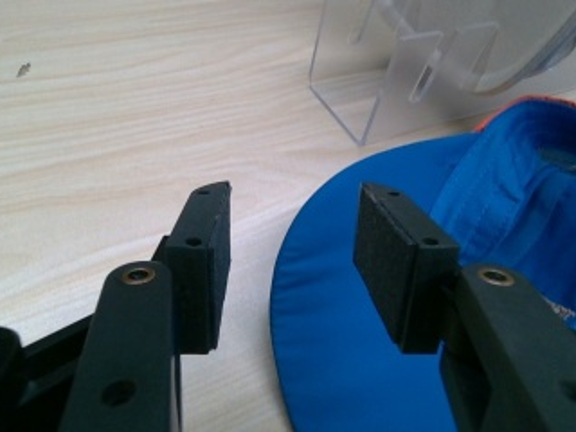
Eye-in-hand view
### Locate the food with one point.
no food in this image

### How far off is the point at [386, 24] from the blue brim near [328, 306] (meters)?
0.198

### What is the distance between the point at [301, 143] and the point at [297, 369], measured point to point (meters)?
0.133

